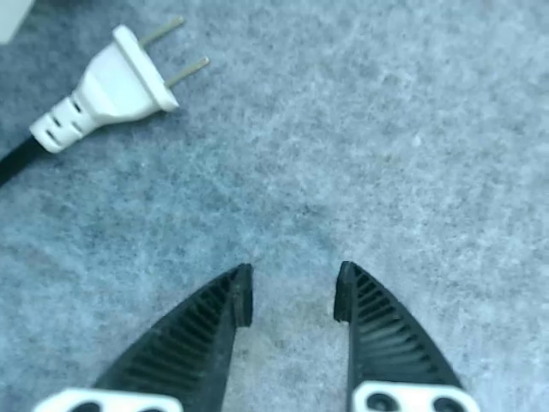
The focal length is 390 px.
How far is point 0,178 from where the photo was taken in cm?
11.2

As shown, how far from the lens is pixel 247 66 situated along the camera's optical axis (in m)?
0.117

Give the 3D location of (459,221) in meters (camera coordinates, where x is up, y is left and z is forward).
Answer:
(-0.005, -0.058, 0.127)

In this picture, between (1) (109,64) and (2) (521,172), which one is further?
(2) (521,172)

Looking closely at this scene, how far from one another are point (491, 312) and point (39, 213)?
0.149m

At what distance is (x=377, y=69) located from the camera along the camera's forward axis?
0.391ft

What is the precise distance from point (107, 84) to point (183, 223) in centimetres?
4.5

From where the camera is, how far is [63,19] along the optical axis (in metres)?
0.112

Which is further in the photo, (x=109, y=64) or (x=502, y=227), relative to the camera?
(x=502, y=227)

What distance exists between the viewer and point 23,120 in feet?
0.376

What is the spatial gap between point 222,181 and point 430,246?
0.232ft

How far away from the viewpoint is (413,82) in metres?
0.120

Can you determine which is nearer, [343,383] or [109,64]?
[109,64]

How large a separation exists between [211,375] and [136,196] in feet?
0.199

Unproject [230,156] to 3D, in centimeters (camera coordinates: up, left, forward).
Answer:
(1.5, 1.7, 12.0)

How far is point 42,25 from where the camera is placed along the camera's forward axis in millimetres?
112

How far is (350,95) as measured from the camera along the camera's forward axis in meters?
0.120
